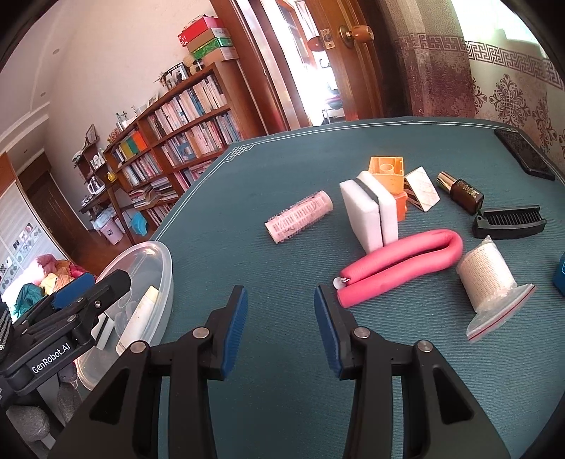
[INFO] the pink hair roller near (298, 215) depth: 8 in
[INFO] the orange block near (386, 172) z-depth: 6 in
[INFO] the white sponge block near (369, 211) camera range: 5 in
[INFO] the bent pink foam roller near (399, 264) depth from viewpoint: 5 in
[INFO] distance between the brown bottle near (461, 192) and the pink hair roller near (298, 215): 6 in
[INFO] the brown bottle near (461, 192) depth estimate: 6 in
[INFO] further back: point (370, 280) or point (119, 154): point (119, 154)
